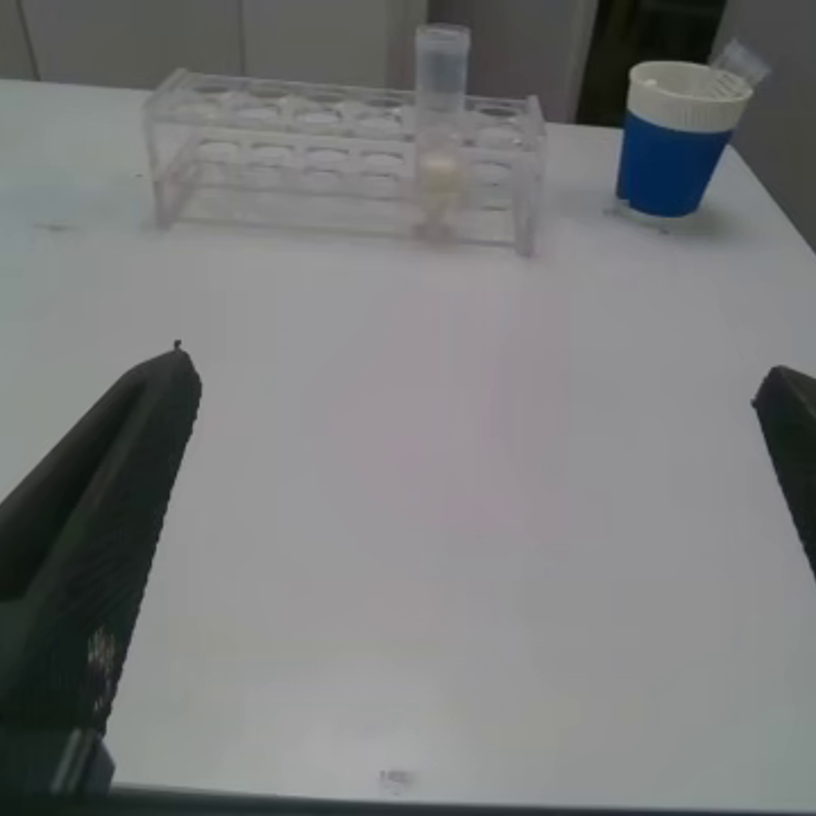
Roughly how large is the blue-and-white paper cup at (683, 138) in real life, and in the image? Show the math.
Actual span ~ 10.0 cm
Endpoints: (674, 215), (693, 64)
Span in the image = sqrt((693 - 674)**2 + (215 - 64)**2) = 152 px
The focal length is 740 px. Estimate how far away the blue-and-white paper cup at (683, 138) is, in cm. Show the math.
Depth = focal length * actual span / span in the image = 740 * 10.0 / 152 = 48.7 cm
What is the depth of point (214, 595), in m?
0.266
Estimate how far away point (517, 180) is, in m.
0.475
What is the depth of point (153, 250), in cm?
44.4
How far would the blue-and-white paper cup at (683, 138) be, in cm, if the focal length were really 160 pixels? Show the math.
Depth = focal length * actual span / span in the image = 160 * 10.0 / 152 = 10.5 cm
